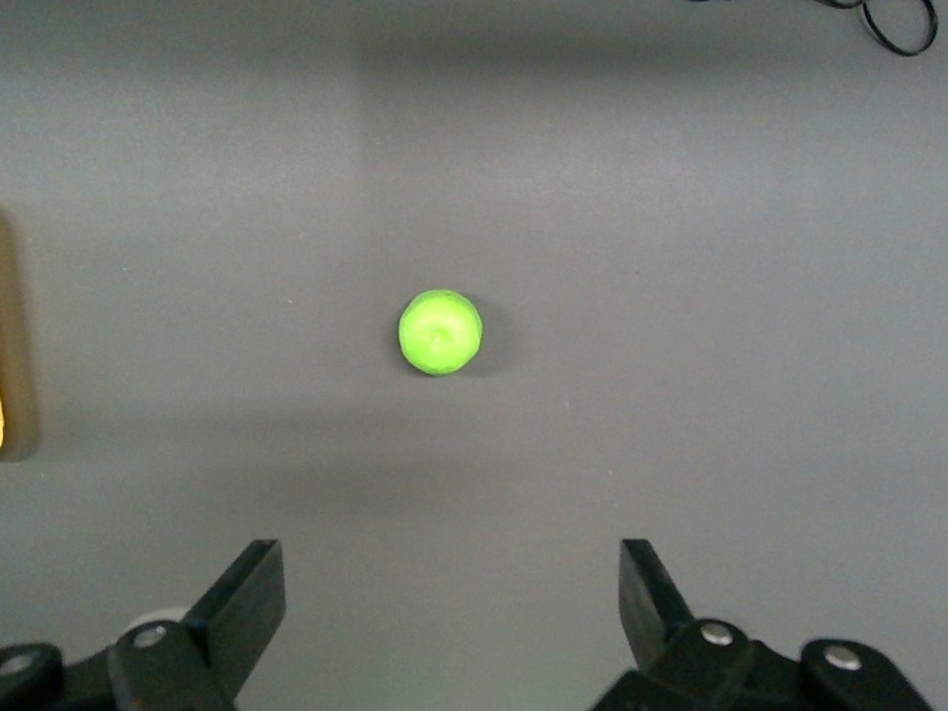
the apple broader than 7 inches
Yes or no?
no

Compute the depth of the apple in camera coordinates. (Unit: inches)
19.6 inches

